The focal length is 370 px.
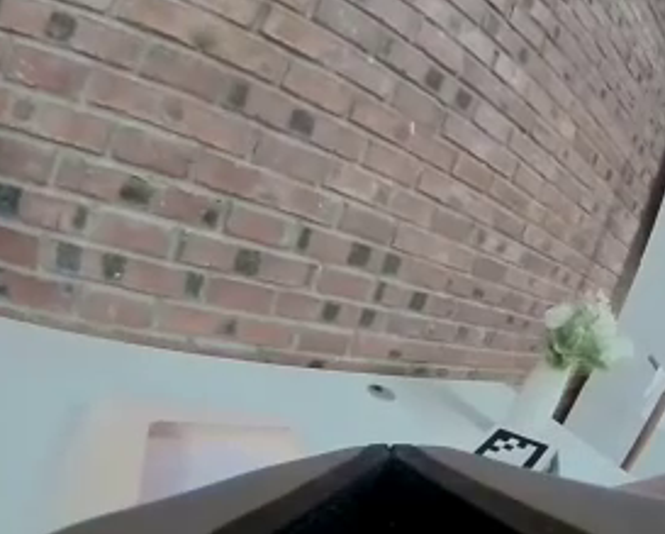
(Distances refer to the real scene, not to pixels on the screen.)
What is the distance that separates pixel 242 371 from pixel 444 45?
0.68m

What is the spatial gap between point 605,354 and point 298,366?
1.796 feet

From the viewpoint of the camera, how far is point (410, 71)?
59.4cm

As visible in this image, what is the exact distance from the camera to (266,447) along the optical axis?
16.60 inches

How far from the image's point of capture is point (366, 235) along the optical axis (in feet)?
2.19

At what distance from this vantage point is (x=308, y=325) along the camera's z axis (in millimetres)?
679

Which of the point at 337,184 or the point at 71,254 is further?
the point at 337,184

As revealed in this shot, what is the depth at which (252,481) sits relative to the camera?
8.7 centimetres

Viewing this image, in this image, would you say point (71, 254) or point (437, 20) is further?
point (437, 20)

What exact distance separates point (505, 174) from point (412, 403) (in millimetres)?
543

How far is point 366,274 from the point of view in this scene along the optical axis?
2.281ft

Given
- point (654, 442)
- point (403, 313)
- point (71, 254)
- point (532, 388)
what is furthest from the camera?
point (654, 442)

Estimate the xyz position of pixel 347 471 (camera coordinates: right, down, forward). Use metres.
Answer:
(0.003, 0.056, 0.092)

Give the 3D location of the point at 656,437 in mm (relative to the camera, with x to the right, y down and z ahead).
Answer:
(1083, 600, 895)

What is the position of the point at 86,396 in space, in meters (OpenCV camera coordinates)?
(-0.305, 0.155, 0.409)

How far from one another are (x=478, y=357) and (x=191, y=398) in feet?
2.42

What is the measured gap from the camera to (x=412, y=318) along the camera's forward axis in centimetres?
78.0

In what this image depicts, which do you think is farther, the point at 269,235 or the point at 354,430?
the point at 269,235

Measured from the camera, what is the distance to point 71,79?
1.372ft

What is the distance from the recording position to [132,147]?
0.48 metres

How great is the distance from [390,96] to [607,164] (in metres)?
0.82

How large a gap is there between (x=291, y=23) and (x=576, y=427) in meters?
1.56

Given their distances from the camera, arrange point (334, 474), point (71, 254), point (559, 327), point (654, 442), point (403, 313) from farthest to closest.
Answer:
point (654, 442)
point (403, 313)
point (559, 327)
point (71, 254)
point (334, 474)
